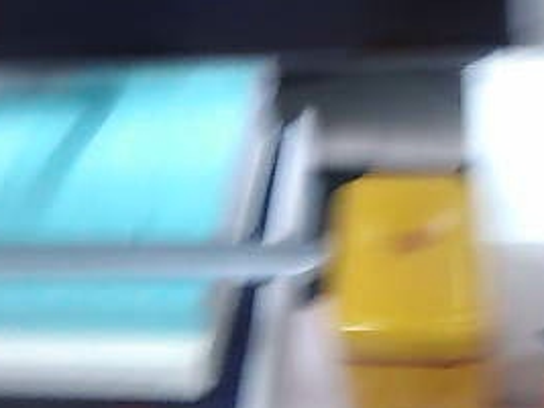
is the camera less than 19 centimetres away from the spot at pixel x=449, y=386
no
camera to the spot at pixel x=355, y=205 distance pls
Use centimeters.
roughly 38.5 centimetres
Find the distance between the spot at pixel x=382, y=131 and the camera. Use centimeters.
roughly 57.4 centimetres
